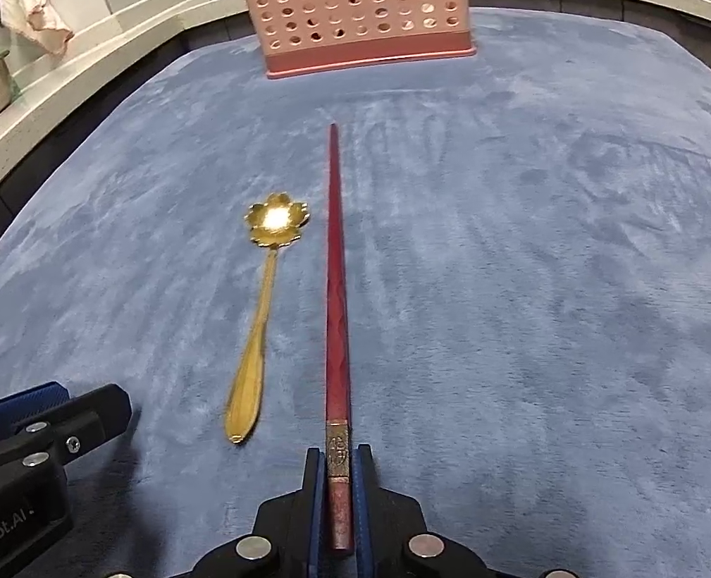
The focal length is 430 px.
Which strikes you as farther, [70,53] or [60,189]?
[70,53]

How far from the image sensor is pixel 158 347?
17.0 centimetres

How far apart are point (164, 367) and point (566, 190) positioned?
0.647 feet

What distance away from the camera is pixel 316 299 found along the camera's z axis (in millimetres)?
171

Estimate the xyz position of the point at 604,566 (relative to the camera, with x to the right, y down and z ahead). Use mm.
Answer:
(70, 72, 87)

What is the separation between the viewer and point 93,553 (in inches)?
4.44

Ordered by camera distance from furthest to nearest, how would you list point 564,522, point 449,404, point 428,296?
point 428,296 → point 449,404 → point 564,522

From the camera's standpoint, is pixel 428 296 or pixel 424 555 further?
pixel 428 296

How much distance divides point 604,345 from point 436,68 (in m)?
0.267

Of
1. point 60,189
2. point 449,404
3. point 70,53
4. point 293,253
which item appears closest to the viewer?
point 449,404

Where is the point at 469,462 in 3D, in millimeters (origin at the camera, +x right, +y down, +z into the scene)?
(34, 49, 117)

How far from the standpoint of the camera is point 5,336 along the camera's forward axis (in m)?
0.203

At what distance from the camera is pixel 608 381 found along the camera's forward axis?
0.124m

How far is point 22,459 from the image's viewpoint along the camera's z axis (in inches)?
2.79

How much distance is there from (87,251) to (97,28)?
0.759 meters

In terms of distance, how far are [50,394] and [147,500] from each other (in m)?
0.065

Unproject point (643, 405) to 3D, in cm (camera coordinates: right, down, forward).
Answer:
(9.4, 3.4, 11.6)

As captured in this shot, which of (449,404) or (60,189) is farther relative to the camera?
(60,189)

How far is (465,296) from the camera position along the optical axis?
0.519 ft

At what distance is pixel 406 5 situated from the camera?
302mm

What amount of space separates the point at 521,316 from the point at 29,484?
15.4 cm

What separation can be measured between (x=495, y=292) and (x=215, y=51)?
528 millimetres

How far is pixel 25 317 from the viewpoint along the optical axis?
210 mm
